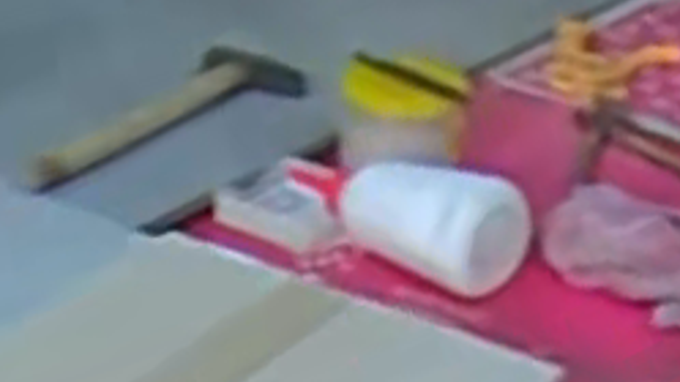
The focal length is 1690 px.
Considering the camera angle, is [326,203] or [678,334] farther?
[326,203]

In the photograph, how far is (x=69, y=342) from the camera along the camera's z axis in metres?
0.804

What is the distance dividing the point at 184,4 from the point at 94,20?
0.271ft

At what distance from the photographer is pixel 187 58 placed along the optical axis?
3.785 ft

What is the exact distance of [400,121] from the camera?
1025 mm

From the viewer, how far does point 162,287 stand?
861 millimetres

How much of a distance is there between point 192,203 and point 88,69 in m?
0.176

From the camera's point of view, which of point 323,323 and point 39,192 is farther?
point 39,192

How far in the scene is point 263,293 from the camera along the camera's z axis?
86.7 cm

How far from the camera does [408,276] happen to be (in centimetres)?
94.6

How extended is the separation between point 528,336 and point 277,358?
0.160 metres

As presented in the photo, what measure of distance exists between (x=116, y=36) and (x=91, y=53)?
0.046m

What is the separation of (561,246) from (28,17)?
44.6cm

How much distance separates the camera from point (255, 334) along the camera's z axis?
0.827 meters

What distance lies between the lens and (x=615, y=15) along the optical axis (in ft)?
4.548

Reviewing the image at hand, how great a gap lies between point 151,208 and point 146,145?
0.233 ft

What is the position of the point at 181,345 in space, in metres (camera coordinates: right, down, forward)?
(-0.076, 0.074, 0.811)

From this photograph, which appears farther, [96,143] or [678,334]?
[96,143]

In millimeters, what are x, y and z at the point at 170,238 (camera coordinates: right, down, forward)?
(-92, 26, 918)

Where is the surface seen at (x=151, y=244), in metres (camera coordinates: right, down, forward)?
(-0.102, 0.029, 0.912)

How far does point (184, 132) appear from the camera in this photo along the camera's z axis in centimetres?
104.8
